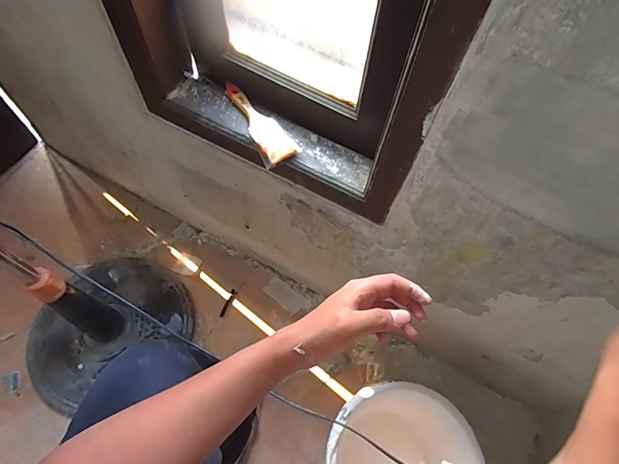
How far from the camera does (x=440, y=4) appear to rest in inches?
12.33

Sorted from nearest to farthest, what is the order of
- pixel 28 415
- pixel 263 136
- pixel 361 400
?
pixel 263 136
pixel 361 400
pixel 28 415

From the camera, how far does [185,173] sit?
84.5 cm

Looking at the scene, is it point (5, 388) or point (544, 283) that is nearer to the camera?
point (544, 283)

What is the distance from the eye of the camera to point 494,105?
359 mm

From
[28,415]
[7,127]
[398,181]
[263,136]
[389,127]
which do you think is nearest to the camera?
[389,127]

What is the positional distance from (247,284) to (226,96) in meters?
0.535

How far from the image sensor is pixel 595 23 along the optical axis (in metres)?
0.271

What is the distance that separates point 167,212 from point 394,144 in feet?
2.765

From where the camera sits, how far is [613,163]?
1.136 ft

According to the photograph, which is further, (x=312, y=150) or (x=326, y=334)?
(x=312, y=150)

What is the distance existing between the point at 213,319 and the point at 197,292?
8.7 cm

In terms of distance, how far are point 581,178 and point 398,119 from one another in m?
0.193

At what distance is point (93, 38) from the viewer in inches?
27.72

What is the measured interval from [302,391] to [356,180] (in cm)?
57.7

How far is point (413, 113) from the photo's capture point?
0.415 metres

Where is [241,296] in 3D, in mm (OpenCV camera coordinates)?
(-186, 174, 1026)

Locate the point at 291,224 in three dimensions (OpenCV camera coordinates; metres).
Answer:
(-0.037, -0.016, 0.774)

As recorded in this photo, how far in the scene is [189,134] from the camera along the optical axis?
717 millimetres

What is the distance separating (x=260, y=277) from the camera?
3.423ft

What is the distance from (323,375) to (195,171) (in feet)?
1.881

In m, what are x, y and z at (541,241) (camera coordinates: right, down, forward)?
(0.287, 0.012, 0.468)
